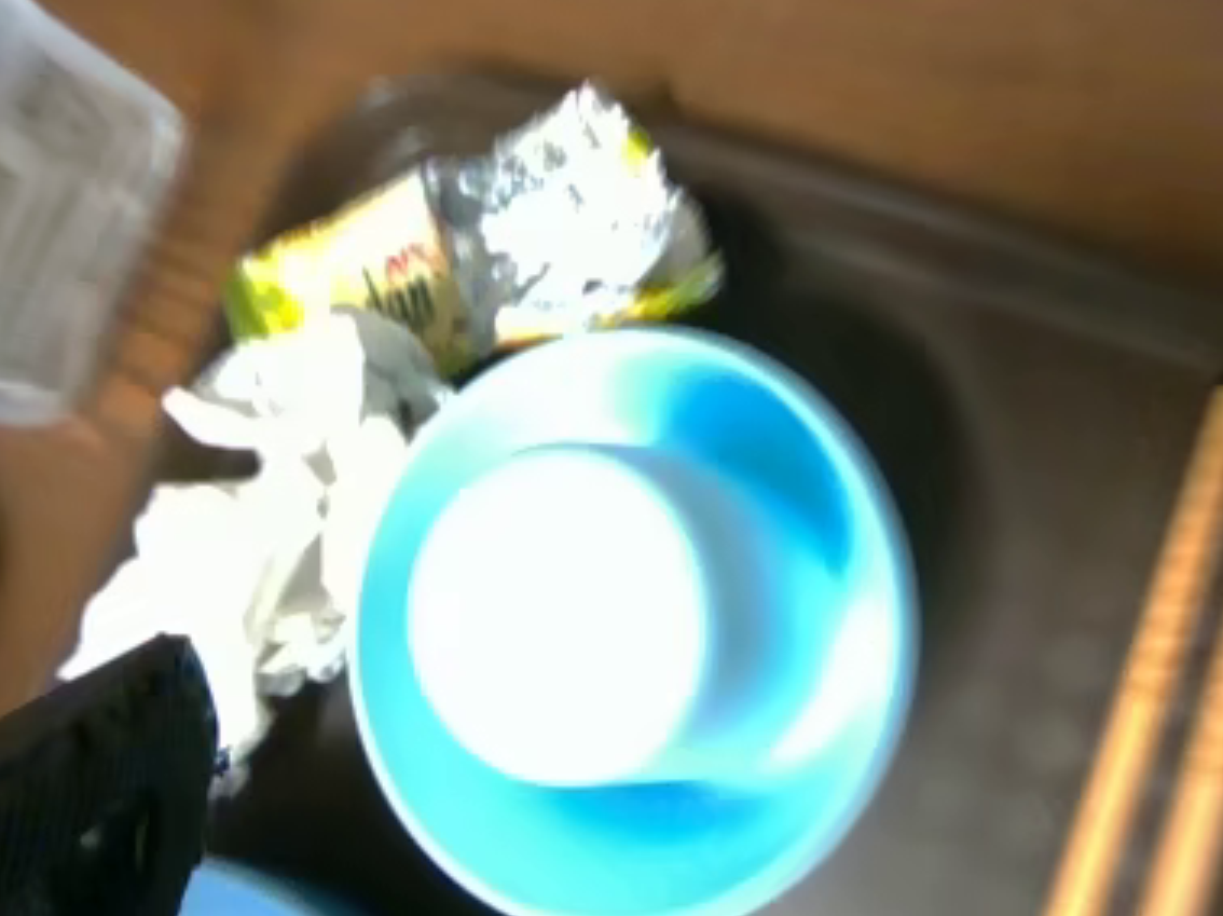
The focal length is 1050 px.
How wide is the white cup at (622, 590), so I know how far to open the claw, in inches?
2.1 inches, roughly.
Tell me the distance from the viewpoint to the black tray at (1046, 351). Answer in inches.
The camera is 9.8 inches from the black tray at (1046, 351).
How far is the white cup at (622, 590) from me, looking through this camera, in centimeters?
I'd say 17.1 centimeters.
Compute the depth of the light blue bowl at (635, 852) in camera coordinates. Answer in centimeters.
It's 21.9 centimeters away.
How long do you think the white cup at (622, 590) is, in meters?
My estimate is 0.082 meters.
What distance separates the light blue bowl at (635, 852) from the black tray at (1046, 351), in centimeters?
I get 14.4 centimeters.
